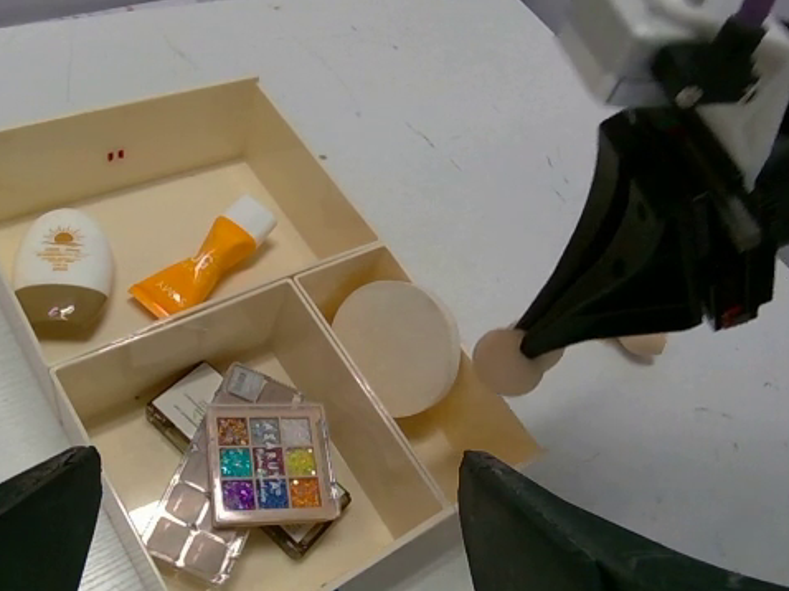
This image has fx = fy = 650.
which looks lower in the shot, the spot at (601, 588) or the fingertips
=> the spot at (601, 588)
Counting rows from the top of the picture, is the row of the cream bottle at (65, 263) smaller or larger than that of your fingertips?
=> smaller
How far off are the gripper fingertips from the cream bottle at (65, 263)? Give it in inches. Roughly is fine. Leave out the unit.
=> 12
